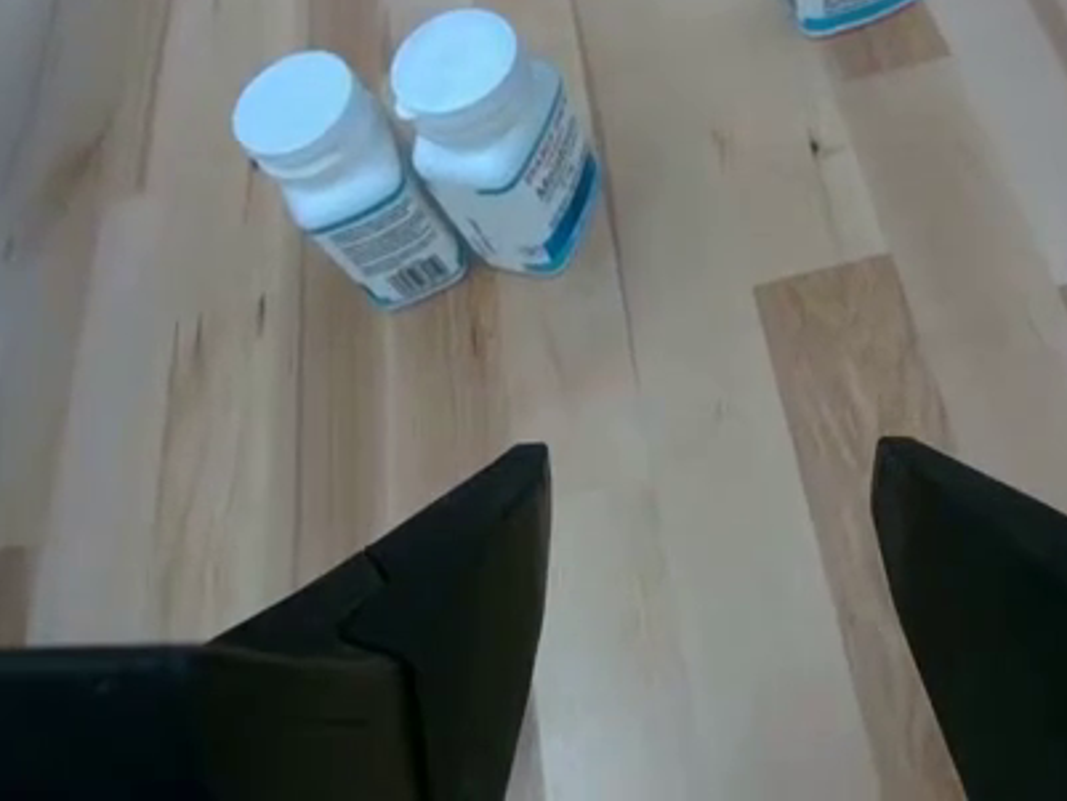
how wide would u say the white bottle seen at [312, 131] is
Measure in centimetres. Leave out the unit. 3.9
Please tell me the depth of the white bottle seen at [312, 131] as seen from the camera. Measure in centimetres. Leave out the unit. 24.5
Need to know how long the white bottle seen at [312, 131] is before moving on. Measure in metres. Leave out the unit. 0.090
